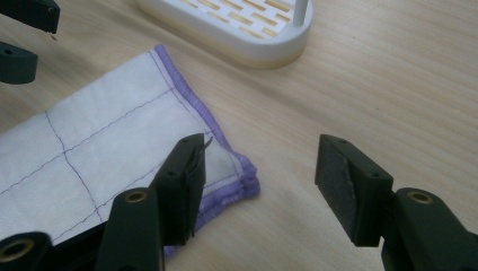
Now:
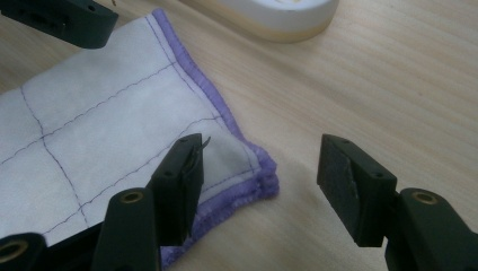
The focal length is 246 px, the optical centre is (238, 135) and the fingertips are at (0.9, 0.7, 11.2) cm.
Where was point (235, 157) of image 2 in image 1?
[223, 164]
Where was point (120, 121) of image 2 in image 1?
[128, 137]
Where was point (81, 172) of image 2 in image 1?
[97, 180]
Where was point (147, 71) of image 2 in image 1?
[150, 96]
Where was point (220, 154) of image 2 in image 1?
[210, 161]
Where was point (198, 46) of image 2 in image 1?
[193, 74]
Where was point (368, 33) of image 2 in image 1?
[333, 59]
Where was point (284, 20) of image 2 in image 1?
[264, 52]
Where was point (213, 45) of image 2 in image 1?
[205, 73]
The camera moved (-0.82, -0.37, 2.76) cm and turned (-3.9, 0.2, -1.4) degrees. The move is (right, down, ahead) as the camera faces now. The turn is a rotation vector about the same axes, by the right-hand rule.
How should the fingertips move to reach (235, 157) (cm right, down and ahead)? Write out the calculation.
Same point in image 1: (223, 164)
Lens distortion: small
Corrected for the turn = (223, 164) rotated by (3.9, -0.2, 1.4) degrees = (222, 147)
Disparity in x = 222 − 235 = -13 px
Pixels from centre = 222 − 238 = -16 px
Depth = (focal length × move right − pixels from centre × move ahead) / disparity = (246 × (-0.82) − (-16) × 2.76) / (-13) = (-201.72 − (-44.16)) / (-13) = -157.56 / (-13) = 12.1 cm
Right of the camera = (x − centre x) × depth / focal length = (235 − 238) × 12.1 / 246 = -0.1 cm
Down from the camera = (y − centre y) × depth / focal length = (157 − 135) × 12.1 / 246 = 1.1 cm
Offset = (right, down, depth) − fingertips = (-0.1, 1.1, 12.1) − (0.9, 0.7, 11.2) = (-1.0, 0.4, 0.9) cm
Between the fingers? maybe
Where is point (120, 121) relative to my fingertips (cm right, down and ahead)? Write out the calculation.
Same point in image 1: (128, 137)
Lens distortion: small
Corrected for the turn = (128, 137) rotated by (3.9, -0.2, 1.4) degrees = (127, 118)
Disparity in x = 127 − 120 = 7 px, too small to triangulate
Estimated depth ≈ 14.0 cm
Right of the camera = (x − centre x) × depth / focal length = (120 − 238) × 14.0 / 246 = -6.7 cm
Down from the camera = (y − centre y) × depth / focal length = (121 − 135) × 14.0 / 246 = -0.8 cm
Offset = (right, down, depth) − fingertips = (-6.7, -0.8, 14.0) − (0.9, 0.7, 11.2) = (-7.6, -1.5, 2.8) cm
Between the fingers? no
